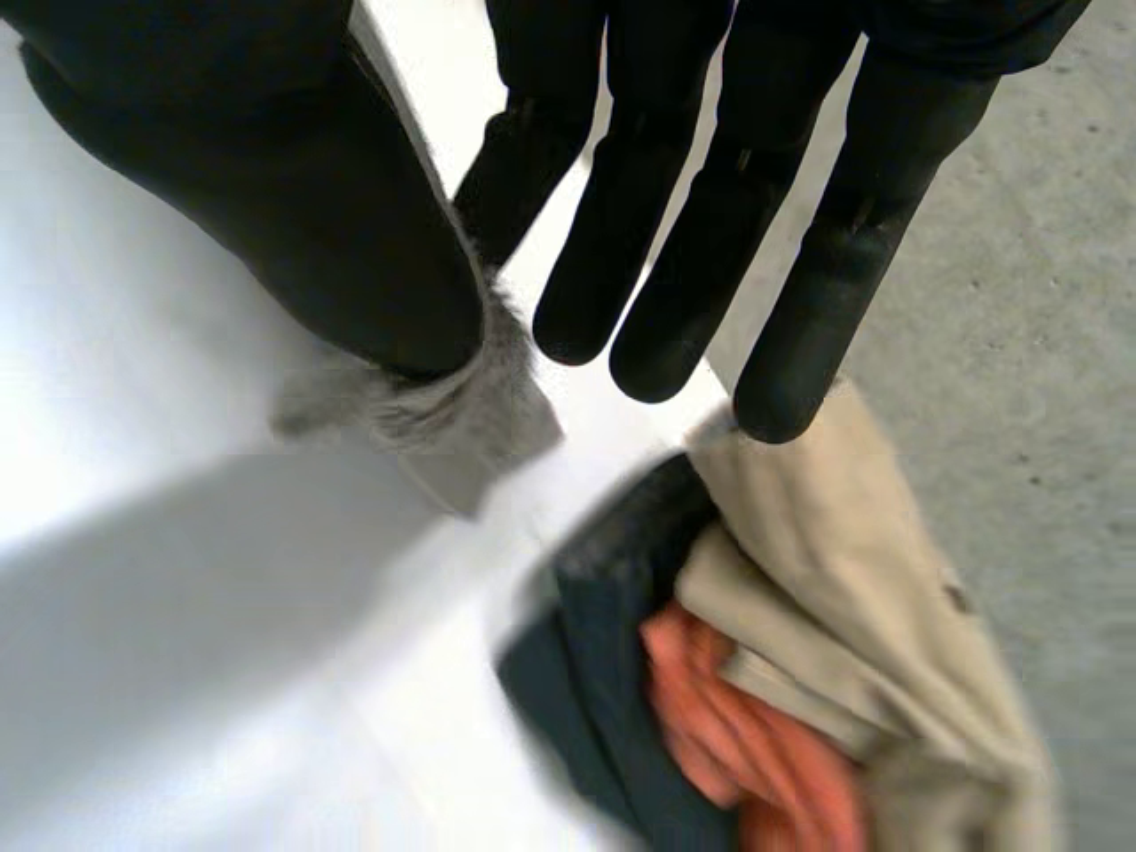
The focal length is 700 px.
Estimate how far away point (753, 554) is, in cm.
27.6
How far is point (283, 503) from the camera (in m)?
0.306
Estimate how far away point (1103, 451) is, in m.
0.600
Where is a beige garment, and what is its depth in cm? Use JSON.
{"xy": [822, 572], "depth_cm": 25.2}
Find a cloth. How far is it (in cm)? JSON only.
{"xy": [742, 753], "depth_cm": 29.9}
